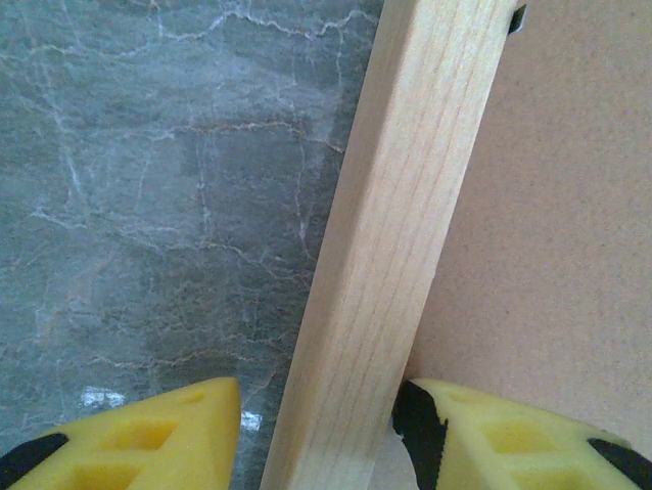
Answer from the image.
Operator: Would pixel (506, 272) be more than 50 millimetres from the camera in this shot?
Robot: Yes.
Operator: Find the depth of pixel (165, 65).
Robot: 85 millimetres.
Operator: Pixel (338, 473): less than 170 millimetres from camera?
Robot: Yes.
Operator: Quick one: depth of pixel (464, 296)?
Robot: 110 millimetres.
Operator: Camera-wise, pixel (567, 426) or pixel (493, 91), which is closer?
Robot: Pixel (567, 426).
